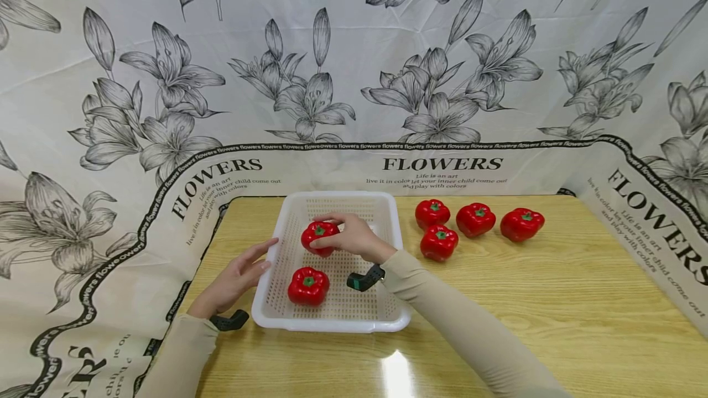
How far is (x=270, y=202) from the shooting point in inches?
31.31

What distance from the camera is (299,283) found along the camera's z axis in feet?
1.637

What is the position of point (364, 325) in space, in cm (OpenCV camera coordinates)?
(3.4, 22.0, 41.9)

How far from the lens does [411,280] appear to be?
398 millimetres

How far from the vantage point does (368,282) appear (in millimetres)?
423

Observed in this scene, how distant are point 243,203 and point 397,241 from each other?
0.473m

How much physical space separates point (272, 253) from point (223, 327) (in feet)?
0.520

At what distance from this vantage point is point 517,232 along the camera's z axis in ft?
1.994

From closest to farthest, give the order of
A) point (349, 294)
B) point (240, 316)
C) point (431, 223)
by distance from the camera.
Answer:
point (240, 316), point (349, 294), point (431, 223)

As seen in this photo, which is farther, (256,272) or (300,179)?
(300,179)

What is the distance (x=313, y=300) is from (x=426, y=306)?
0.211 metres

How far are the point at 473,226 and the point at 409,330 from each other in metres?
0.293

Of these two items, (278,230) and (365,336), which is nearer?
(365,336)

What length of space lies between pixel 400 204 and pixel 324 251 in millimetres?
309

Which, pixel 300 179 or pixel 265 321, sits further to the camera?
pixel 300 179

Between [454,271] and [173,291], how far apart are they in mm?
612

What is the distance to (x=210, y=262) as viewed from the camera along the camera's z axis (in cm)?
64.7

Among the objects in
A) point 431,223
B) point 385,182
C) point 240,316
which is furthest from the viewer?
point 385,182

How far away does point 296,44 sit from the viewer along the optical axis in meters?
0.488

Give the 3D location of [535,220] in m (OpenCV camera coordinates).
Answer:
(0.426, 0.053, 0.590)

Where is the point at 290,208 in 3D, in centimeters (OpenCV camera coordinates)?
(-12.7, 2.5, 64.3)

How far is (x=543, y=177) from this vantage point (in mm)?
711

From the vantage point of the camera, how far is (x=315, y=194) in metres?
0.675
